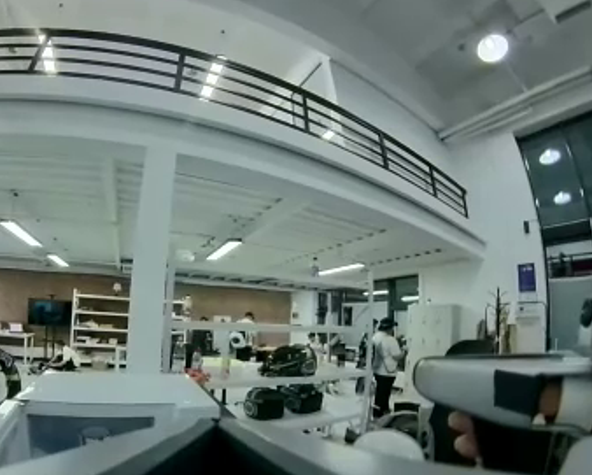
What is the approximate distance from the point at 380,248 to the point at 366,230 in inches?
43.55

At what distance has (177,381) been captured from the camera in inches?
23.63

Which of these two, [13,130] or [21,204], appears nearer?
[13,130]

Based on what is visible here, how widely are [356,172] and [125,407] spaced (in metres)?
2.566

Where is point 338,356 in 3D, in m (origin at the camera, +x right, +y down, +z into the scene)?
(0.469, 1.149, 2.507)

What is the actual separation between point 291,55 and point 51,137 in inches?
150.74

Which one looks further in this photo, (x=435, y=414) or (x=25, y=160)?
(x=25, y=160)

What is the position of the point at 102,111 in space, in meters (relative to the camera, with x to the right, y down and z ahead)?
(-1.213, -0.929, 1.445)

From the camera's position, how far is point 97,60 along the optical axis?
5.653 ft

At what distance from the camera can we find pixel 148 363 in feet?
4.000

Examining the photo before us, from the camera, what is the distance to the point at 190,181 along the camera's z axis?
253.2 centimetres

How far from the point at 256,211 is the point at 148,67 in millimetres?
1974

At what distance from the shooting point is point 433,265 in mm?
5404

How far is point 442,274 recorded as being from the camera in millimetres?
5210

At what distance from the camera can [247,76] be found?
2.637 metres

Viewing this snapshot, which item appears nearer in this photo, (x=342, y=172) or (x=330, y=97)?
(x=342, y=172)

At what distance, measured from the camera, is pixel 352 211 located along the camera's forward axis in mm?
2805
